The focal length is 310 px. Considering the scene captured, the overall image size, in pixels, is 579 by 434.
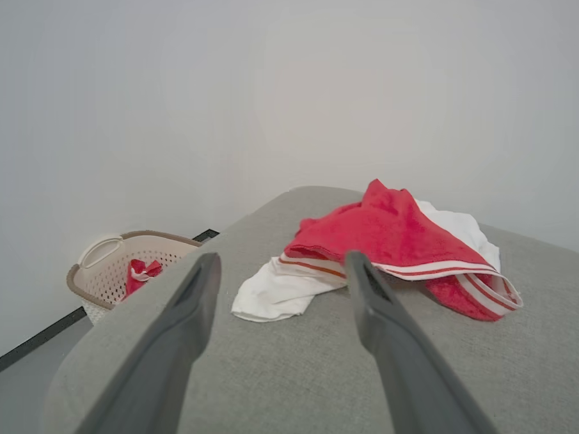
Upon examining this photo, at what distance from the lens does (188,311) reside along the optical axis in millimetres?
78

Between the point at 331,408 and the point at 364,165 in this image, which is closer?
the point at 331,408

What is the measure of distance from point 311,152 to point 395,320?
0.694m

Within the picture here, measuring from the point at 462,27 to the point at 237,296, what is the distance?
55.7 centimetres

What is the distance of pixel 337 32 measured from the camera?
1.955 ft

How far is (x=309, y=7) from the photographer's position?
1.962ft

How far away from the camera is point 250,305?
0.275 meters

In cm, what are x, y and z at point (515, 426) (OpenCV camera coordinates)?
(14.7, 13.6, 19.9)

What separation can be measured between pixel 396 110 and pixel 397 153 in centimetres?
8.6

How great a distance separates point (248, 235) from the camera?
382 millimetres

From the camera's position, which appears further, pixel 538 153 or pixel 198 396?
pixel 538 153

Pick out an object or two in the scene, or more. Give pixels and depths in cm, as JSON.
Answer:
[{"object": "wall", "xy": [289, 82], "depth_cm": 69.0}]

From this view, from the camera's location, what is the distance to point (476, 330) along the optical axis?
0.257 metres

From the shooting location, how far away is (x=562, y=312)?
275 millimetres

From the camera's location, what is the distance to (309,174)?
772 millimetres

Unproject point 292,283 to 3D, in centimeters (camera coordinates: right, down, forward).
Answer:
(0.3, 6.2, 29.4)

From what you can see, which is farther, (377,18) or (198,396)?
(377,18)

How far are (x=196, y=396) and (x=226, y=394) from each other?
21 mm
